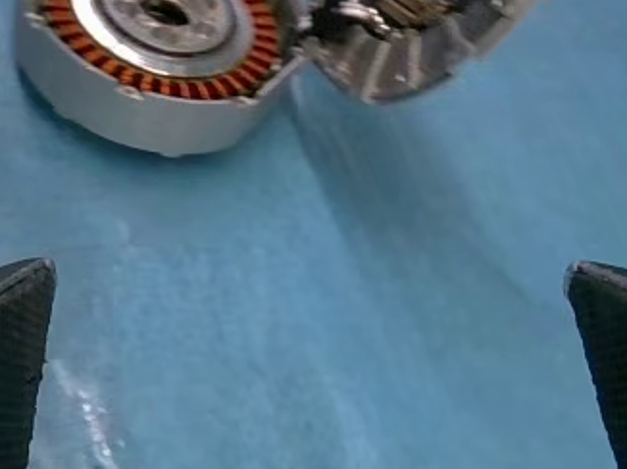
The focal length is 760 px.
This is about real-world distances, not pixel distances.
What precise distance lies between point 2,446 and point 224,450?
12.1 cm

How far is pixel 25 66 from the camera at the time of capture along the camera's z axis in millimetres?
217

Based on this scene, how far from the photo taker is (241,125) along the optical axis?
233mm

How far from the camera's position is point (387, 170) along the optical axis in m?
0.276

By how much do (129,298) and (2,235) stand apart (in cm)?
3.9

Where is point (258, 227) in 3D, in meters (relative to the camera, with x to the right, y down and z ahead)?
(-0.018, -0.002, 0.239)

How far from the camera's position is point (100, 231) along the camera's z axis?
0.216 meters

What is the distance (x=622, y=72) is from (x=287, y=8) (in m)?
0.195

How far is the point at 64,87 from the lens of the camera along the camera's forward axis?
0.694 ft

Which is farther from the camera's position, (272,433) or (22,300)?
(272,433)

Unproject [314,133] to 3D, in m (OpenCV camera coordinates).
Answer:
(0.000, -0.036, 0.273)

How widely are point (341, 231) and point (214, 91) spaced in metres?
0.062

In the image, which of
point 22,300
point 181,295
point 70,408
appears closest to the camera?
point 22,300

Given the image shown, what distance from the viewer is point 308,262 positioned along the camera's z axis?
0.239 meters

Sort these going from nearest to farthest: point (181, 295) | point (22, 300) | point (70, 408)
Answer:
point (22, 300)
point (70, 408)
point (181, 295)

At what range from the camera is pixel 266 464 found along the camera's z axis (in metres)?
0.199

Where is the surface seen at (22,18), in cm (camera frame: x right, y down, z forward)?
(-8.5, -6.3, 21.2)

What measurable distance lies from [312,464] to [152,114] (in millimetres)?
106

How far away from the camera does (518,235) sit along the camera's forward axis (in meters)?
0.281

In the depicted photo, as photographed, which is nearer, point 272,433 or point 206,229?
point 272,433

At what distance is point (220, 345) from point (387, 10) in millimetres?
114

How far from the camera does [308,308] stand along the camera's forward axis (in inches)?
9.05
